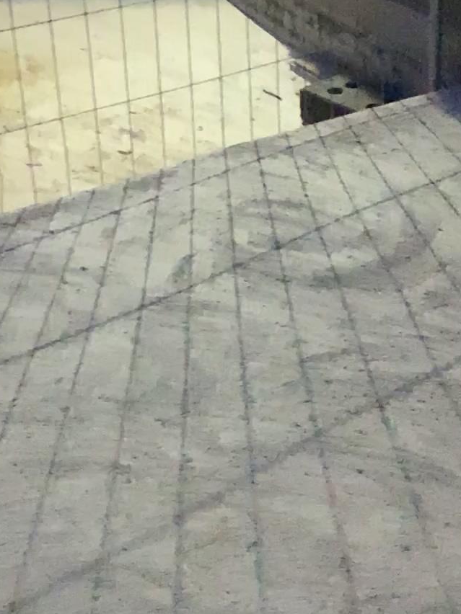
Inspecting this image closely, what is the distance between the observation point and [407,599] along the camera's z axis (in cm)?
193

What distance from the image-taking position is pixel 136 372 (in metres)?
2.51

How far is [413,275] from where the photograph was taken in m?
2.78

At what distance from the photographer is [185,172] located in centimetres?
334

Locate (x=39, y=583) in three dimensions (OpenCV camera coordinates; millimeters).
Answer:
(-323, 463, 2011)

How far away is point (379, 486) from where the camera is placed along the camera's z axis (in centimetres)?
216

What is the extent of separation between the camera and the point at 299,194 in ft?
10.4

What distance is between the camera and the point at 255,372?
2486mm

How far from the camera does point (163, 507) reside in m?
2.15

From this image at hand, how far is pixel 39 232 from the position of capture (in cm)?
306
